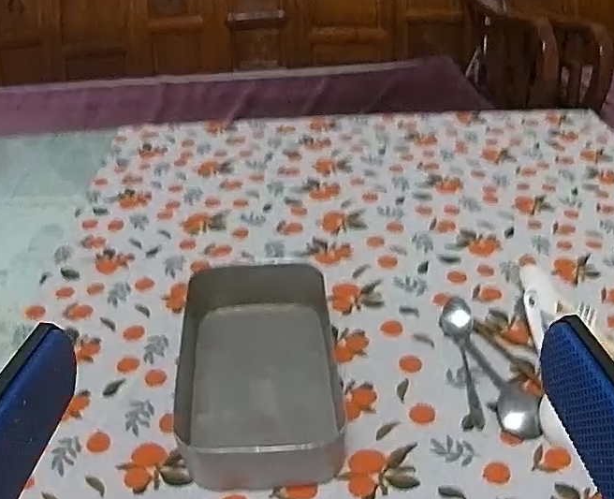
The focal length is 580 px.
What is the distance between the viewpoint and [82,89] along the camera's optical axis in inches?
56.06

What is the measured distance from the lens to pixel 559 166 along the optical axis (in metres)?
0.790

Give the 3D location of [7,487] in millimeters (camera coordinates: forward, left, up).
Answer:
(83, 50, -42)

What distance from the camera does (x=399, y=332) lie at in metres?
0.538

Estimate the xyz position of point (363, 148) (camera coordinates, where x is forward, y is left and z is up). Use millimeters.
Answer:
(854, -85, 151)

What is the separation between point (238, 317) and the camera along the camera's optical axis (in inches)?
21.92

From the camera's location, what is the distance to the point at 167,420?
1.494ft

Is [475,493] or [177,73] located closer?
[475,493]

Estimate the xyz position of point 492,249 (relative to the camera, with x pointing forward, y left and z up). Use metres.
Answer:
(0.637, -0.212, -0.004)

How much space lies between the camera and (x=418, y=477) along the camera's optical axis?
0.407 meters

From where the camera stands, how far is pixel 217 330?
542 mm

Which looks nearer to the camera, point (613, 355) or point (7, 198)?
point (613, 355)

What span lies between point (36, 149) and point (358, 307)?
634 millimetres

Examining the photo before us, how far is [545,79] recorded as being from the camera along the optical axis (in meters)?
0.987

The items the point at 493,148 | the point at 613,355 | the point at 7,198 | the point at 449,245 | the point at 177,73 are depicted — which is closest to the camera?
the point at 613,355

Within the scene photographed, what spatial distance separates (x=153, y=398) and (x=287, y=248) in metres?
0.247

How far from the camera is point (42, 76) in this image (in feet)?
4.906

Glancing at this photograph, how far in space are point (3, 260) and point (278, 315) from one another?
35.3 centimetres

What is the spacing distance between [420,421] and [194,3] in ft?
4.411

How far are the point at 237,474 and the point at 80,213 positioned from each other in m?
0.457

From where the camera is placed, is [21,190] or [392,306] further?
[21,190]

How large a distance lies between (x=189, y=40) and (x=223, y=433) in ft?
4.199

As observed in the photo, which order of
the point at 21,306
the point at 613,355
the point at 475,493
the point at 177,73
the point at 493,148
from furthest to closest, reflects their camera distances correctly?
the point at 177,73 > the point at 493,148 > the point at 21,306 > the point at 613,355 > the point at 475,493
